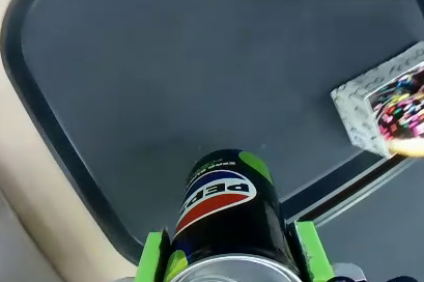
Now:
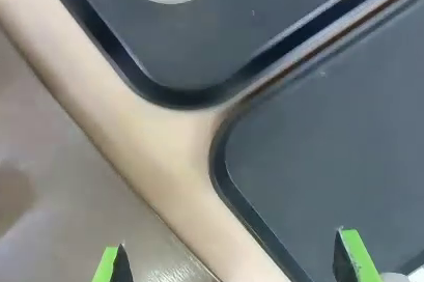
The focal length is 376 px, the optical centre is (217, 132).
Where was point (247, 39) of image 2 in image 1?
hidden
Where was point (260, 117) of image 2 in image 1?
hidden
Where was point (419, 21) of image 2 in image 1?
[386, 193]
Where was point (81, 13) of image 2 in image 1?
[73, 172]
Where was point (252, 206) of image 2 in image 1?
out of view
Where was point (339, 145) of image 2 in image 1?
out of view
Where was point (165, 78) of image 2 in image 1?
hidden
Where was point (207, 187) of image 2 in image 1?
out of view
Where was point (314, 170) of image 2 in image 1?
out of view
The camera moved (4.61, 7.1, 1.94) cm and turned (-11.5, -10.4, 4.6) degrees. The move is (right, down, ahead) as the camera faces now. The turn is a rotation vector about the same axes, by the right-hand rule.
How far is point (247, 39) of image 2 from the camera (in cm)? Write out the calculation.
In image 1: hidden, so can't triangulate
Estimated depth ≈ 27.5 cm
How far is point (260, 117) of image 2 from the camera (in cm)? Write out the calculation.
In image 1: hidden, so can't triangulate
Estimated depth ≈ 29.7 cm
